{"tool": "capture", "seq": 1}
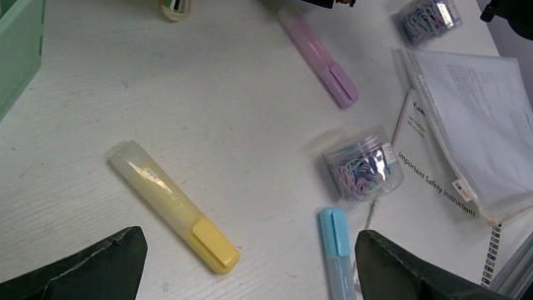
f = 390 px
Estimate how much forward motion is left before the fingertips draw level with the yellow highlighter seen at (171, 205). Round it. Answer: 3 inches
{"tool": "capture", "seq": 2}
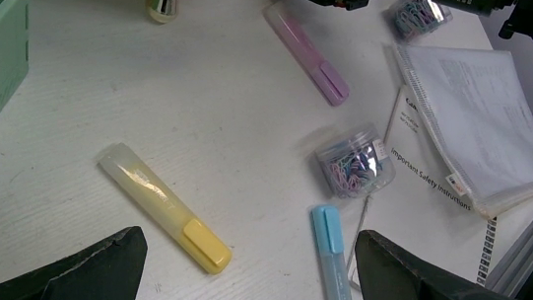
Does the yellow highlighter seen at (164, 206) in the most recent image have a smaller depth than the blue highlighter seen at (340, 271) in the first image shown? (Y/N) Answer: Y
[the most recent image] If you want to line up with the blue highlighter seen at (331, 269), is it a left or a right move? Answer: right
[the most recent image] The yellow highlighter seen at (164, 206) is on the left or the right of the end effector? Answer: left
